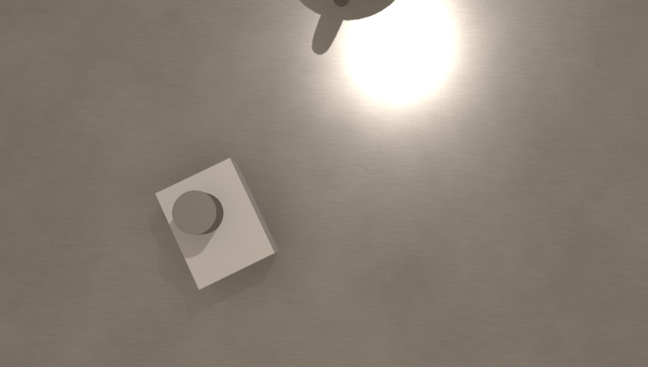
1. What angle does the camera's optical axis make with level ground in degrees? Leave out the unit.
85
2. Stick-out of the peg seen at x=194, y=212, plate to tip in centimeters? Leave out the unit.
2.1
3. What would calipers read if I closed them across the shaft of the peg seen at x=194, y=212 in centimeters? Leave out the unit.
2.7
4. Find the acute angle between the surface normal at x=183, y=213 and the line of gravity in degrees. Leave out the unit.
0
